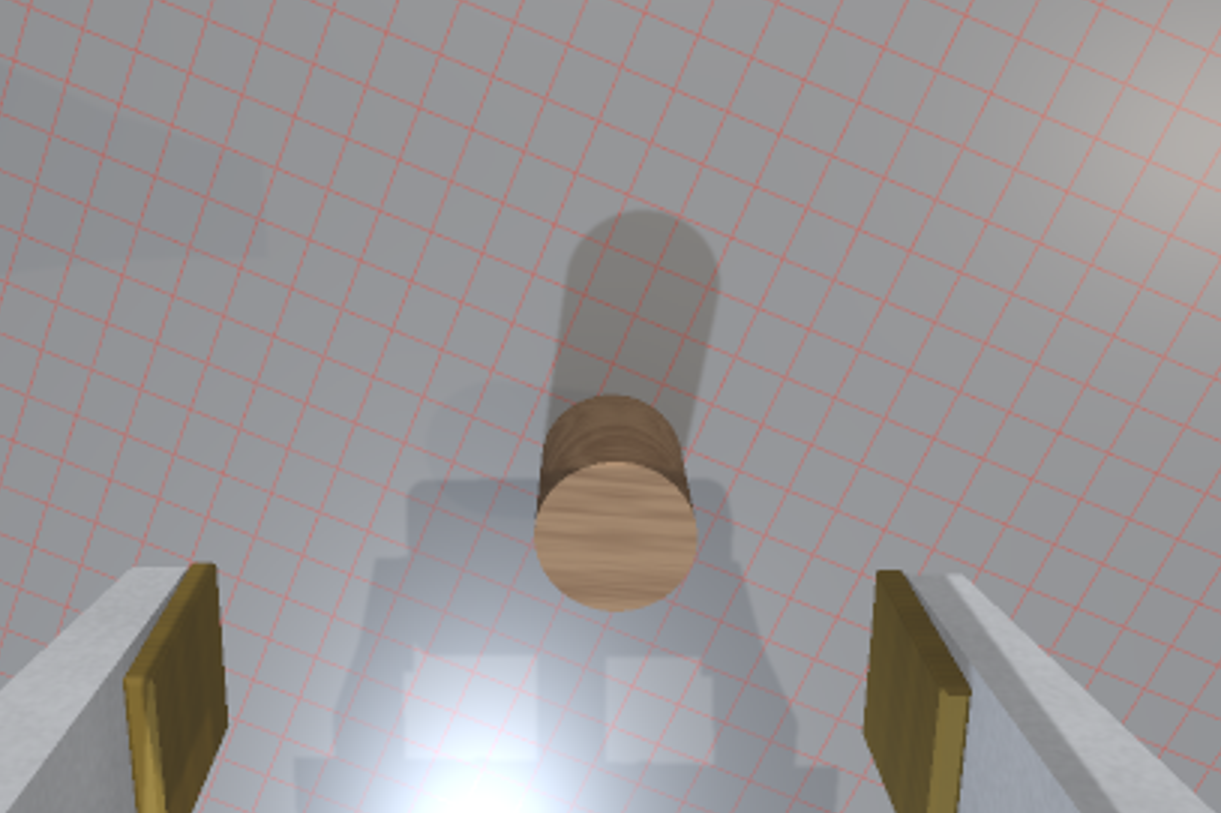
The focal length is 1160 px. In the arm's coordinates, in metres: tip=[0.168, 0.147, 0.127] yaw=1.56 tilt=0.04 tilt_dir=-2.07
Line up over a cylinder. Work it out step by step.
Cylinder: at (613, 505)
Going straight down, the gripper lands at: (568, 283)
Offset right in the image ≈ 0.009 m
Offset up in the image ≈ -0.034 m
Image right, in the arm's axes = (cos(yaw), sin(yaw)) = (cos(1.56), sin(1.56)) = (0.011, 1.000)
Image up, in the arm's axes = (-sin(yaw), cos(yaw)) = (-1.000, 0.011)
Move = offset right × image right + offset up × image up = 0.009 × (0.011, 1.000) + (-0.034) × (-1.000, 0.011) = (0.034, 0.009) m
Goal = tip + move = (0.168, 0.147) + (0.034, 0.009) = (0.202, 0.156) m
Distance to move = √(0.034² + 0.009²) = 0.035 m
Already lined up (within 0.02 m)? 0.035 ≥ 0.02, so no
